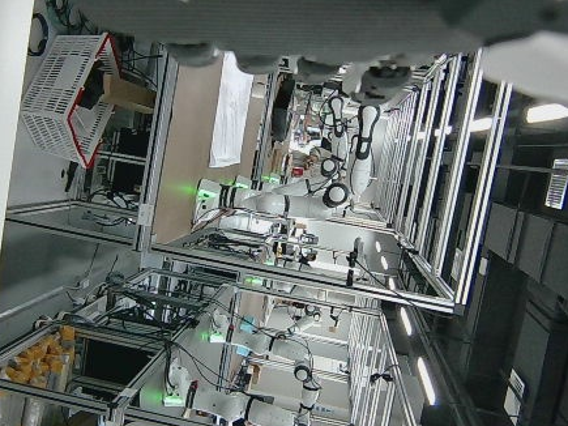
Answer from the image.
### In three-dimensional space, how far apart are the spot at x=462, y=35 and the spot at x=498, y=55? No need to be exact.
I get 1 cm.

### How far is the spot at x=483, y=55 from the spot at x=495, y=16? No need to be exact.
About 2 cm, straight-line.

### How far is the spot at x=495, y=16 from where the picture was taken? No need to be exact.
About 9 cm from the camera.

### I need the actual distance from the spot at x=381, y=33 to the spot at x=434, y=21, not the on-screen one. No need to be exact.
Around 1 cm.

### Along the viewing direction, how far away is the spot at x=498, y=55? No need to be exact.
Around 11 cm.

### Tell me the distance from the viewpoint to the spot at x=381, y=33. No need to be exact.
I'd estimate 11 cm.

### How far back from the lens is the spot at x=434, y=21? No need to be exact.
10 cm from the camera.

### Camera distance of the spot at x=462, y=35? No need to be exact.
Looks like 10 cm.

